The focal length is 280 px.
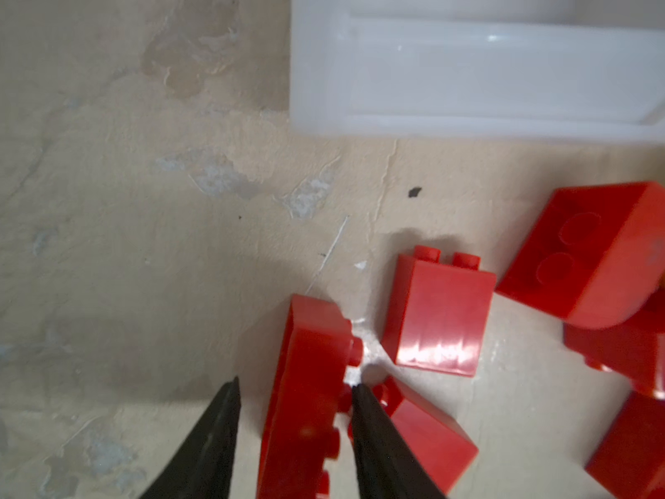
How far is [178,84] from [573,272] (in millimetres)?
154

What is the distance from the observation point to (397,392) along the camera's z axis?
0.116m

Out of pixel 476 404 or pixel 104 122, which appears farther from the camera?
pixel 476 404

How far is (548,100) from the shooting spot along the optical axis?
0.084 metres

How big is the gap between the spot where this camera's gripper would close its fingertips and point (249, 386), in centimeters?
3.3

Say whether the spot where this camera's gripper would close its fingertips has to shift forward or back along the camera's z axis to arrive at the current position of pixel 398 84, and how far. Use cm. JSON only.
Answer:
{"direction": "back", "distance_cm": 1.9}

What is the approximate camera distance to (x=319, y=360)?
87 millimetres

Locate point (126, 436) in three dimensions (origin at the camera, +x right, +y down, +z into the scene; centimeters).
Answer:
(-8.8, 7.5, 11.1)

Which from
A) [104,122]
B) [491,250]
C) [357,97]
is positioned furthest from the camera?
[491,250]

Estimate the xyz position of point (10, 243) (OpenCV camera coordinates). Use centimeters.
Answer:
(-12.8, -0.2, 9.5)

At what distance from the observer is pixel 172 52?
0.098 m

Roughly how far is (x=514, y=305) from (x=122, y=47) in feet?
0.612

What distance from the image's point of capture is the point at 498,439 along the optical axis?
0.138m

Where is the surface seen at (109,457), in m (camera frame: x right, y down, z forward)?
(-0.096, 0.084, 0.111)

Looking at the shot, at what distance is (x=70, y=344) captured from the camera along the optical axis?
103 millimetres

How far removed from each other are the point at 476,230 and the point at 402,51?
79 mm

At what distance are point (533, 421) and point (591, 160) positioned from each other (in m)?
0.108

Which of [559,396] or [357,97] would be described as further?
[559,396]

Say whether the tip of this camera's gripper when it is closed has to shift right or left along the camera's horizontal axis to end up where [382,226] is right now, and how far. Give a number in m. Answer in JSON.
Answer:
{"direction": "right", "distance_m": 0.032}

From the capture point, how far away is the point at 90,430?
10.8 centimetres

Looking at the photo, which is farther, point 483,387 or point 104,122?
point 483,387

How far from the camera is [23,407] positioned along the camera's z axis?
0.337 ft

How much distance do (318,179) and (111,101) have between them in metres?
0.085

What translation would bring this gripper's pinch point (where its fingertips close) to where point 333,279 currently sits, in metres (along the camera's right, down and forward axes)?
(0.012, -0.037, 0.023)

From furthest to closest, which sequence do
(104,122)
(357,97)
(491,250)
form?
(491,250)
(104,122)
(357,97)

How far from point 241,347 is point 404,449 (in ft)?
0.232

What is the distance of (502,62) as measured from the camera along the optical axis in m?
0.075
